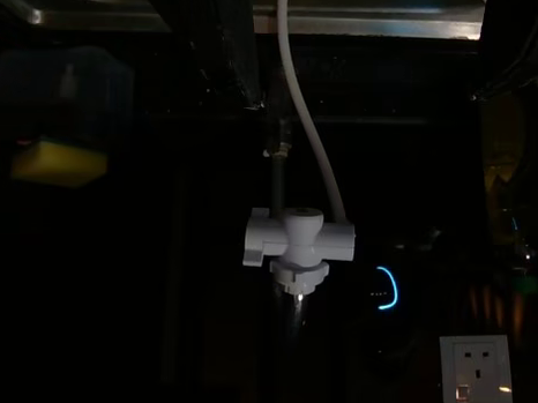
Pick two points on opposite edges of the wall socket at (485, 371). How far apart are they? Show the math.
Real size ≈ 8.0 cm
Edges: (442, 373), (509, 371)
Size in pixels = sqrt((509 - 442)^2 + (373 - 371)^2) = 67 px
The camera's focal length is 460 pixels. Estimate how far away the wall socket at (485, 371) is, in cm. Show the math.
Depth = focal length * real size / size in pixels = 460 * 8.0 / 67 = 54.9 cm
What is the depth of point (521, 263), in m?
0.50
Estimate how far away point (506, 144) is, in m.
0.53
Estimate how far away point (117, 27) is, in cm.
49.5
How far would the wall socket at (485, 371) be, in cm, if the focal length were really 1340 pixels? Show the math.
Depth = focal length * real size / size in pixels = 1340 * 8.0 / 67 = 160.0 cm
